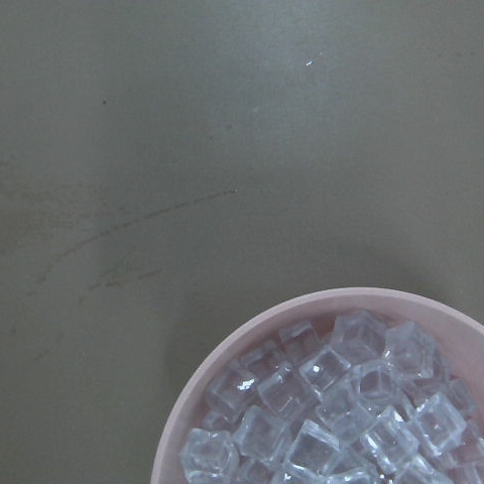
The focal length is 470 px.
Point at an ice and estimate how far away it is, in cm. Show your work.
Pixel: (261, 438)
Opposite edges: (240, 426), (285, 449)
Size in pixels = √((285 − 240)² + (449 − 426)²) = 51 px
Actual size ≈ 2.7 cm
Depth = focal length × actual size / size in pixels = 470 × 2.7 / 51 = 24.9 cm
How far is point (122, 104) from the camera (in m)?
0.345
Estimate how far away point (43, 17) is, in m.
0.356
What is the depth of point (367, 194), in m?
0.333
